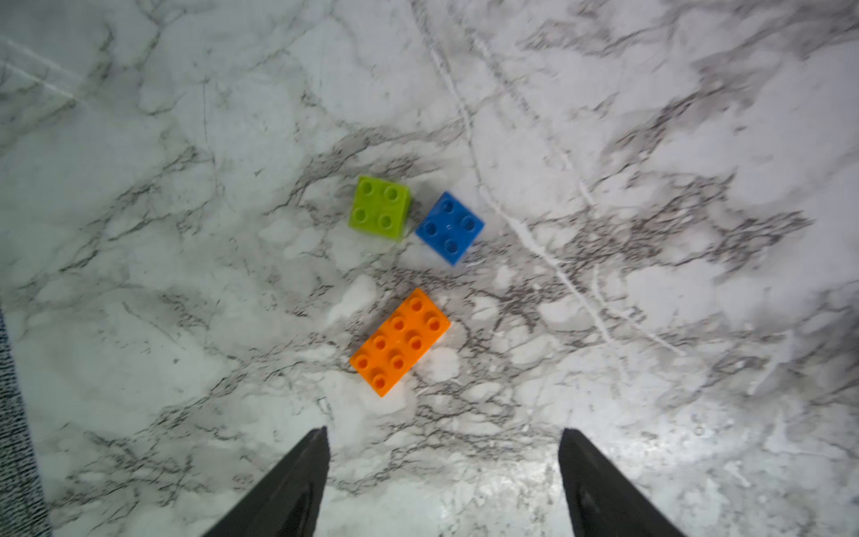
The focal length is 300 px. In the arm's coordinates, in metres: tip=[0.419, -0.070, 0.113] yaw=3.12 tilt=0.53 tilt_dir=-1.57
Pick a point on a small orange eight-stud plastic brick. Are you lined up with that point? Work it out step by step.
Small orange eight-stud plastic brick: at (416, 325)
Going straight down, the gripper lands at: (441, 364)
Gap right in the picture ≈ -0.016 m
Gap up in the picture ≈ 0.025 m
Picture right, in the arm's axes = (cos(yaw), sin(yaw)) = (cos(3.12), sin(3.12)) = (-1.000, 0.022)
Picture up, in the arm's axes = (-sin(yaw), cos(yaw)) = (-0.022, -1.000)
Move = gap right × picture right + gap up × picture up = -0.016 × (-1.000, 0.022) + 0.025 × (-0.022, -1.000) = (0.015, -0.025) m
Target = tip + move = (0.419, -0.070) + (0.015, -0.025) = (0.434, -0.095) m
Length of the move = √(0.015² + (-0.025)²) = 0.029 m
Lined up (within 0.02 m)? 0.029 ≥ 0.02, so no
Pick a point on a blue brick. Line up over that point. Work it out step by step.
Blue brick: at (448, 230)
Going straight down, the gripper lands at: (441, 364)
Gap right in the picture ≈ 0.005 m
Gap up in the picture ≈ 0.080 m
Picture right, in the arm's axes = (cos(yaw), sin(yaw)) = (cos(3.12), sin(3.12)) = (-1.000, 0.022)
Picture up, in the arm's axes = (-sin(yaw), cos(yaw)) = (-0.022, -1.000)
Move = gap right × picture right + gap up × picture up = 0.005 × (-1.000, 0.022) + 0.080 × (-0.022, -1.000) = (-0.007, -0.080) m
Target = tip + move = (0.419, -0.070) + (-0.007, -0.080) = (0.412, -0.150) m
Length of the move = √((-0.007)² + (-0.080)²) = 0.080 m
Already lined up (within 0.02 m)? 0.080 ≥ 0.02, so no
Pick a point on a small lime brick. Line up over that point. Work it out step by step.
Small lime brick: at (380, 207)
Going straight down, the gripper lands at: (441, 364)
Gap right in the picture ≈ -0.037 m
Gap up in the picture ≈ 0.093 m
Picture right, in the arm's axes = (cos(yaw), sin(yaw)) = (cos(3.12), sin(3.12)) = (-1.000, 0.022)
Picture up, in the arm's axes = (-sin(yaw), cos(yaw)) = (-0.022, -1.000)
Move = gap right × picture right + gap up × picture up = -0.037 × (-1.000, 0.022) + 0.093 × (-0.022, -1.000) = (0.035, -0.094) m
Target = tip + move = (0.419, -0.070) + (0.035, -0.094) = (0.454, -0.164) m
Length of the move = √(0.035² + (-0.094)²) = 0.100 m
Already lined up (within 0.02 m)? 0.100 ≥ 0.02, so no
